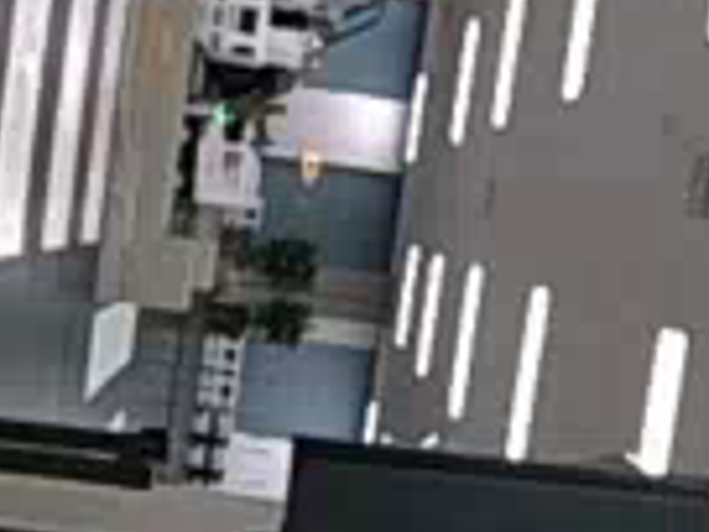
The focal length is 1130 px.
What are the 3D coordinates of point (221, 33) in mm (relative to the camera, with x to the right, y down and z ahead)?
(-974, -1703, 8338)

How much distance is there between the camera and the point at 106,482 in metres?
2.37

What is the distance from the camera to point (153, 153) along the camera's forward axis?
21.431 feet

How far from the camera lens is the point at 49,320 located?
508.8 cm

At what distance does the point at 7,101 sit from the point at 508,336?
12.413 feet

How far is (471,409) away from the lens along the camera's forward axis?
7634 millimetres

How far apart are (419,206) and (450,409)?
8.697 ft

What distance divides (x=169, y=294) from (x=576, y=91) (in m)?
2.59

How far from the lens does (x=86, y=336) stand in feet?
19.96

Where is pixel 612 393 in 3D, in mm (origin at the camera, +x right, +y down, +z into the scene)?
(1120, 557, 4889)

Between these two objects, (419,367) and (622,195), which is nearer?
(622,195)

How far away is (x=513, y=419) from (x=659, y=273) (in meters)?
2.20

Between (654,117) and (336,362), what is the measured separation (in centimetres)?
619.9

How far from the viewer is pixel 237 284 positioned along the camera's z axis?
1033.5cm

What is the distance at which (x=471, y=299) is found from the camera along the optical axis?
26.466ft

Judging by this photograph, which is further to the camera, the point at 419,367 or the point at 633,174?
the point at 419,367

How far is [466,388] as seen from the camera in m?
7.96

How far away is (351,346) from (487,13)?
3401mm

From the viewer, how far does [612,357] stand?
16.268 feet

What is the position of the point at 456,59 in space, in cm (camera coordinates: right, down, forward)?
(88.4, -178.7, 986.3)
